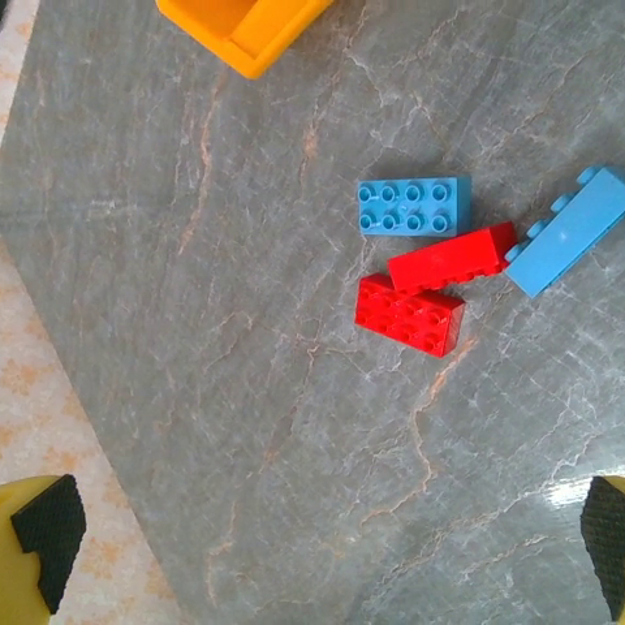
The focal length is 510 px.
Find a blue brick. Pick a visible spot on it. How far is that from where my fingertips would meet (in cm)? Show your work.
Where the fingertips would meet: at (331, 499), depth ≈ 9.3 cm
Blue brick: at (591, 211), depth ≈ 21.8 cm
Forward = object depth − fingertip depth = 21.8 − 9.3 = 12.5 cm
Right of the fingertips ≈ 11.3 cm
Down from the fingertips ≈ -7.7 cm
Total distance = √(forward² + right² + down²) = √(12.5² + 11.3² + (-7.7)²) = 18.5 cm
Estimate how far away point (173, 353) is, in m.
0.516
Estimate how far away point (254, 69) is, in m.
0.319
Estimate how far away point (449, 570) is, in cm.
35.7
